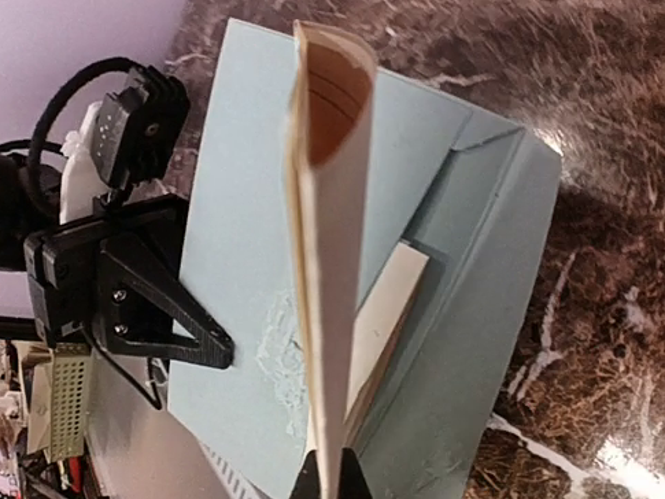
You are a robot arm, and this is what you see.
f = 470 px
What is the depth value of the spot at (x=200, y=251)? Answer in centimeters. Tell me briefly.
That's 19.4 cm.
What is the depth value of the spot at (x=255, y=67)? Answer in centimeters. Tell me briefly.
That's 15.4 cm.
What is the depth value of the spot at (x=521, y=355)? Answer in centimeters. Tell me briefly.
That's 19.4 cm.
What is the depth value of the spot at (x=270, y=428)? Answer in centimeters. Tell me briefly.
That's 20.2 cm.
